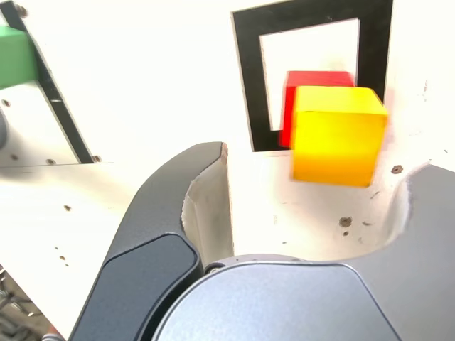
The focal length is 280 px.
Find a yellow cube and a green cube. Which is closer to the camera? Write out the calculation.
Yellow cube: pixel (334, 136), depth ≈ 12.6 cm
Green cube: pixel (14, 57), depth ≈ 22.5 cm
Compare the depths: 12.6 < 22.5
Closer to the camera: yellow cube
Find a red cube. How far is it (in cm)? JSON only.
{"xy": [313, 79], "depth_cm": 17.2}
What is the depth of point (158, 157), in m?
0.266
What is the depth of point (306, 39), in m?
0.183
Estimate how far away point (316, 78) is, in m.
0.175
